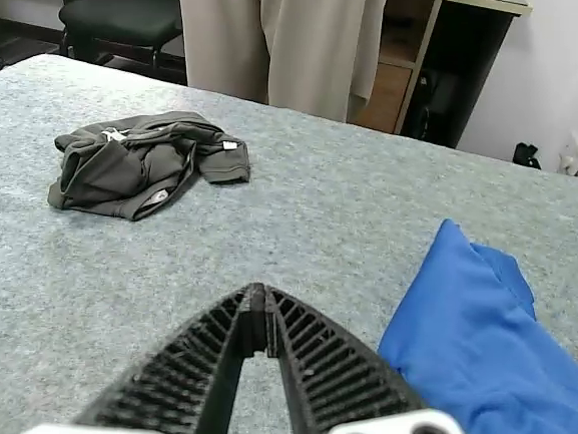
Which would the camera see as farther away: the spot at pixel (315, 173) or the spot at pixel (234, 15)?
A) the spot at pixel (315, 173)
B) the spot at pixel (234, 15)
=> B)
If I drew a straight line from the spot at pixel (315, 173) to the spot at pixel (548, 212), how long would it be?
A) 60.9 centimeters
B) 97.1 centimeters
C) 38.2 centimeters
D) 24.0 centimeters
=> D)
The spot at pixel (487, 121) — depth?
A) 216.5 centimeters
B) 96.6 centimeters
C) 144.7 centimeters
D) 64.6 centimeters
=> C)
Please give distance of the spot at pixel (234, 15) from the spot at pixel (382, 254).
A) 49.6 centimeters
B) 32.5 centimeters
C) 21.3 centimeters
=> A)
the camera and the spot at pixel (400, 288) less than 55 centimeters apart?
A) Yes
B) No
=> A)
What's the camera's distance to the spot at pixel (382, 254)?
A) 196.3 centimeters
B) 19.1 centimeters
C) 41.5 centimeters
D) 90.2 centimeters
=> C)
How far does the spot at pixel (243, 92) lie from the point of view of this shot?
A) 143.5 centimeters
B) 81.8 centimeters
=> B)
